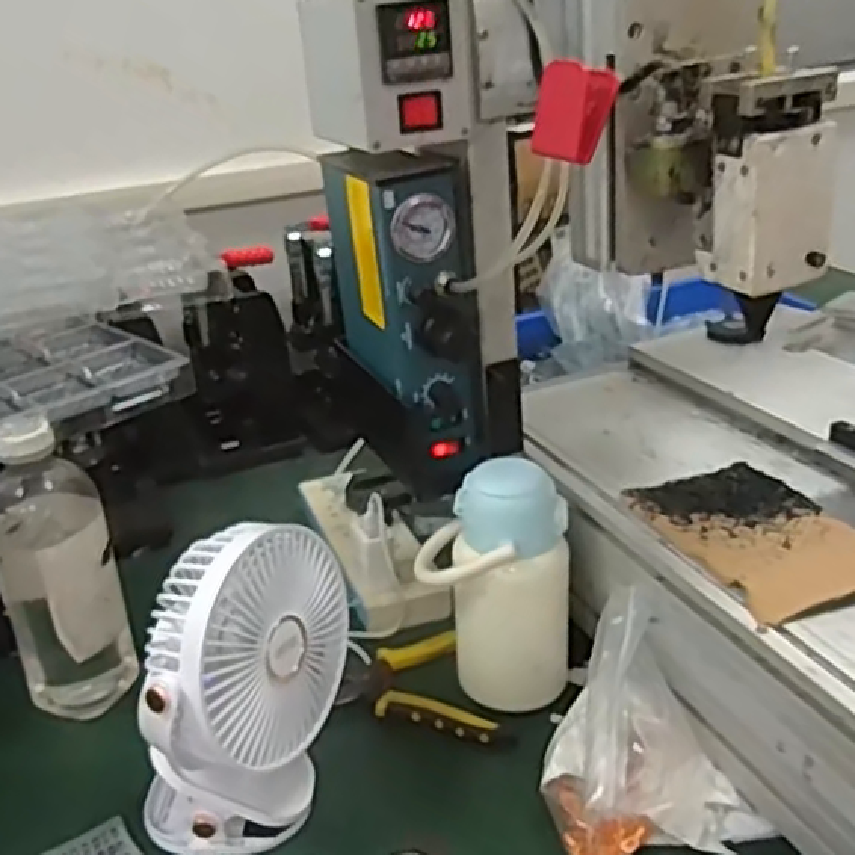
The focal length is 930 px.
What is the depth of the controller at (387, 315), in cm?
72.7
